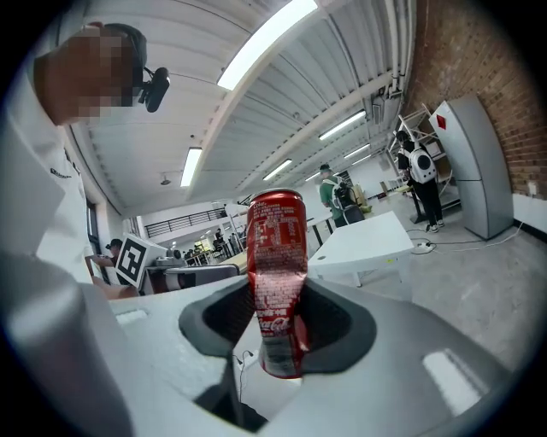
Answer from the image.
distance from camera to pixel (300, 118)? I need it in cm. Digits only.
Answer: 224.5
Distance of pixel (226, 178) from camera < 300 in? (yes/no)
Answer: Yes
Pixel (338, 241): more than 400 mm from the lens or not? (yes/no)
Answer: Yes
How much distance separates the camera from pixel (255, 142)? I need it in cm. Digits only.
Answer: 251.1
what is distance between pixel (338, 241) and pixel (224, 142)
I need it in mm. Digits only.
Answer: 2442
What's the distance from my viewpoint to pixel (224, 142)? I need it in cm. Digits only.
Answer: 211.2
